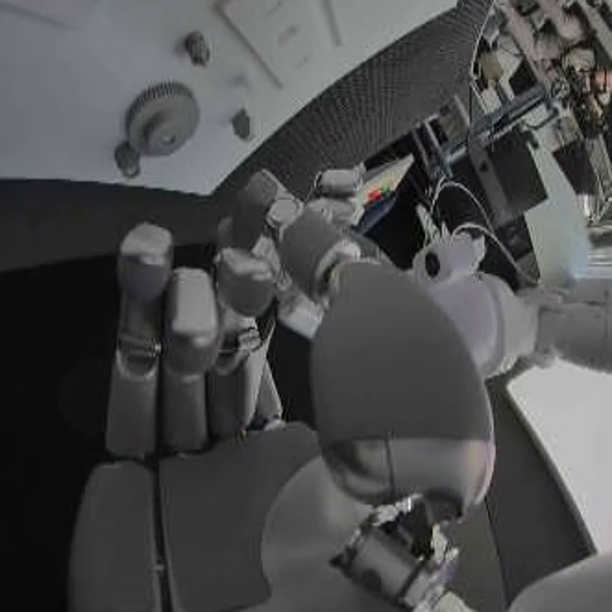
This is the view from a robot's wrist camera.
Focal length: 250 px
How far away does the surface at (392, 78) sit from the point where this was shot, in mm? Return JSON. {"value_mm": 290}
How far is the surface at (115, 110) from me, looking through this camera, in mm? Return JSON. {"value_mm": 121}
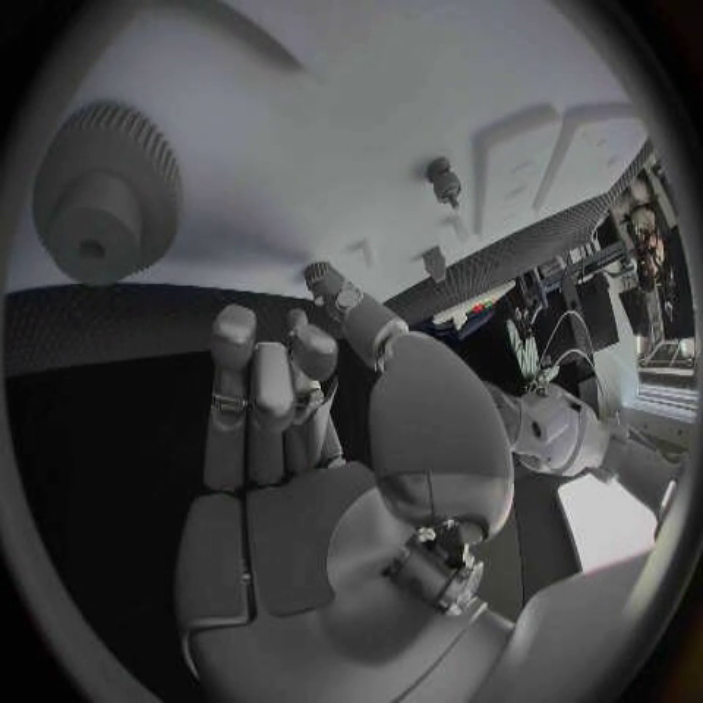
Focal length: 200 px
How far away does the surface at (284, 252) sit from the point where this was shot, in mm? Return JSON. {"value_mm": 113}
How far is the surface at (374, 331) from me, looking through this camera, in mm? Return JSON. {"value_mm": 91}
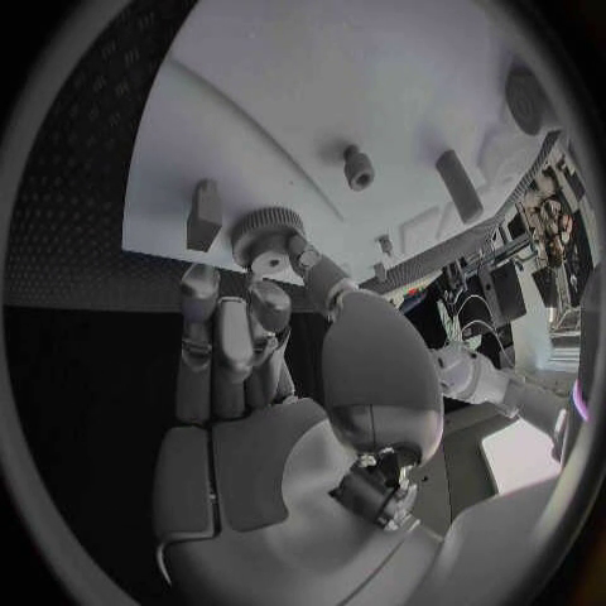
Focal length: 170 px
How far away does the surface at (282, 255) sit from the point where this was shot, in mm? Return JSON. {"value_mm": 127}
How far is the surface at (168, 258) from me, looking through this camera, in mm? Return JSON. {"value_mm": 119}
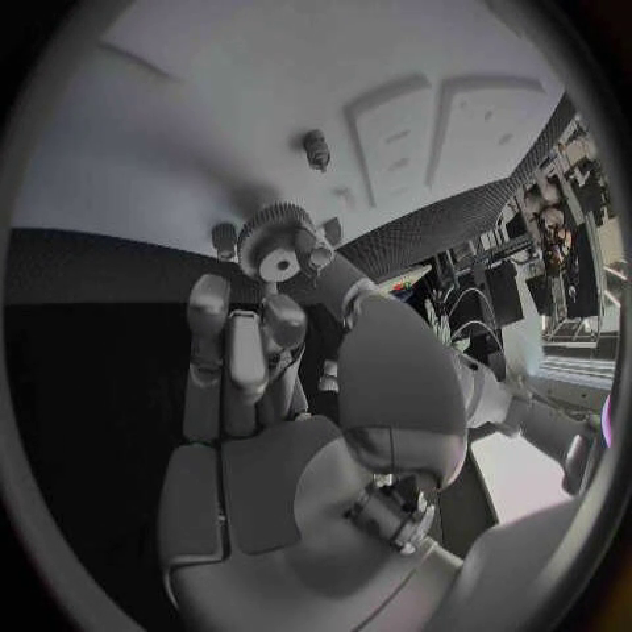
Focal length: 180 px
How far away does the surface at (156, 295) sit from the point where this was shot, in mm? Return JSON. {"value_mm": 193}
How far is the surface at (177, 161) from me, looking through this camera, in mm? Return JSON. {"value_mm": 67}
